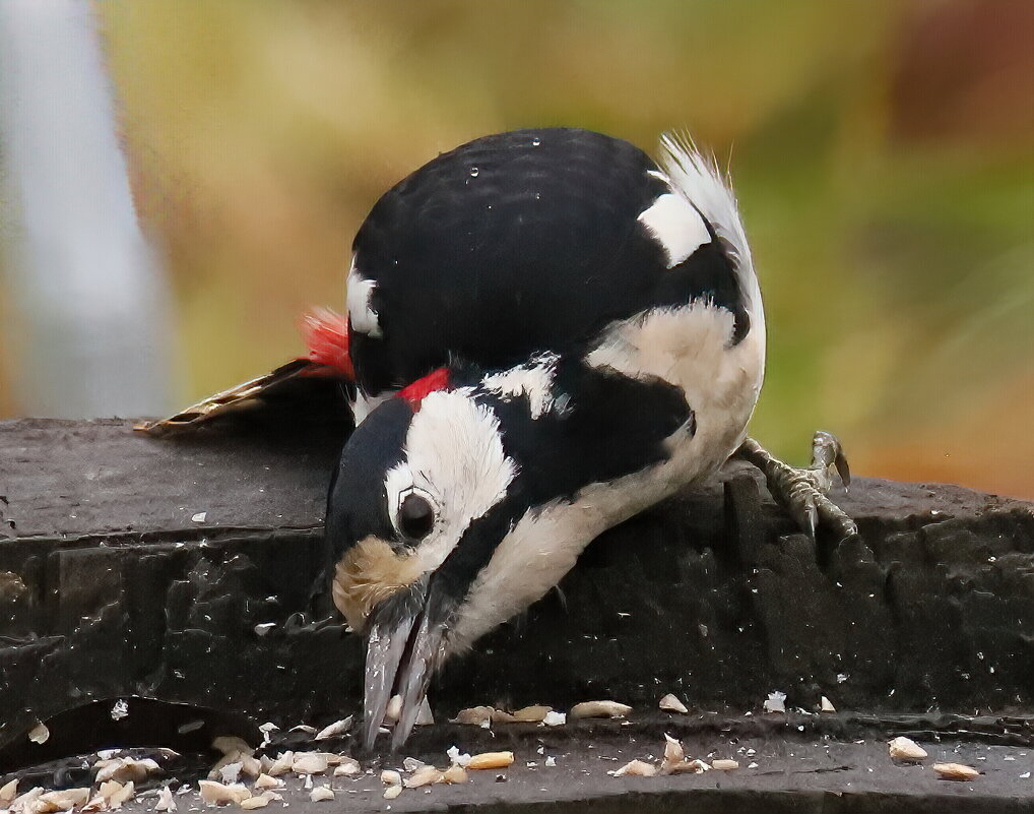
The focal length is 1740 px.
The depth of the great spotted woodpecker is 11.9 inches.
